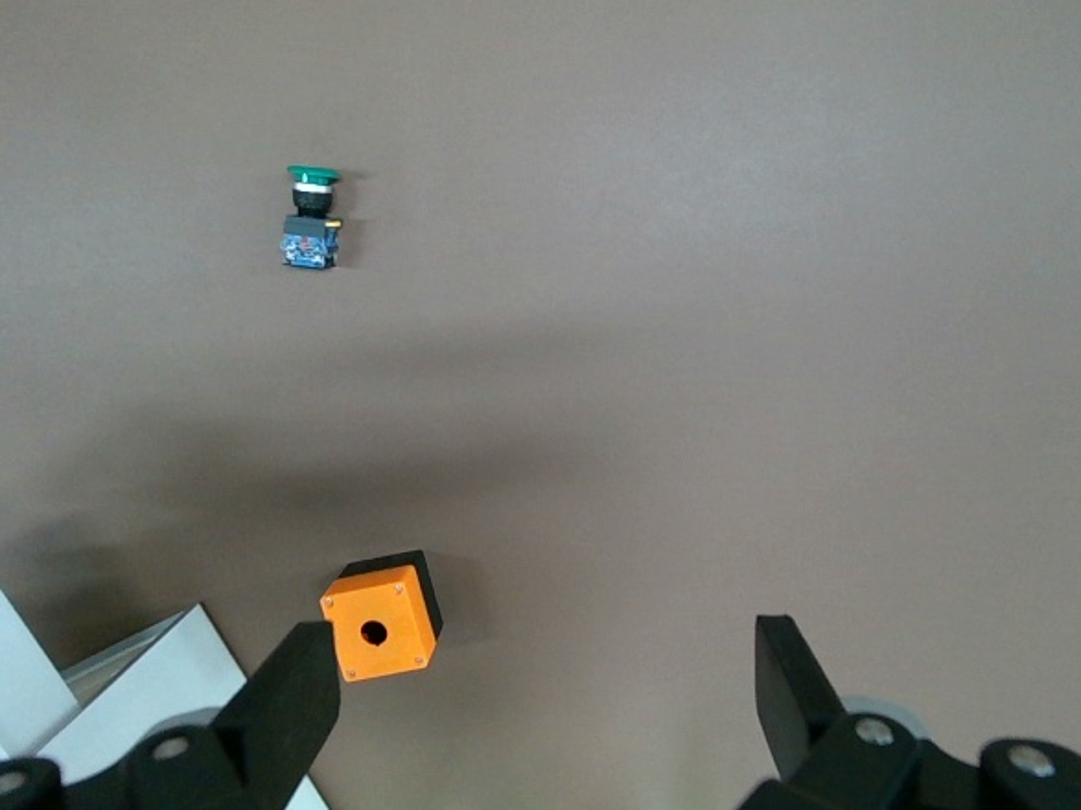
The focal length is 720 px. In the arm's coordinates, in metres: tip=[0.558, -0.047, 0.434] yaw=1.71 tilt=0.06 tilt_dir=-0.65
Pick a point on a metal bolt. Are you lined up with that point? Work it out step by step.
Metal bolt: at (1028, 759)
Spot straight below the gripper: (597, 359)
Gap right in the picture ≈ 0.072 m
Gap up in the picture ≈ 0.017 m, ignoring height (the point only appears below the landing spot because of the viewpoint)
Picture right, in the arm's axes = (cos(yaw), sin(yaw)) = (cos(1.71), sin(1.71)) = (-0.139, 0.990)
Picture up, in the arm's axes = (-sin(yaw), cos(yaw)) = (-0.990, -0.139)
Move = gap right × picture right + gap up × picture up = 0.072 × (-0.139, 0.990) + 0.017 × (-0.990, -0.139) = (-0.027, 0.069) m
Target = tip + move = (0.558, -0.047) + (-0.027, 0.069) = (0.531, 0.022) m
Length of the move = √((-0.027)² + 0.069²) = 0.074 m
Lined up (within 0.02 m)? 0.074 ≥ 0.02, so no
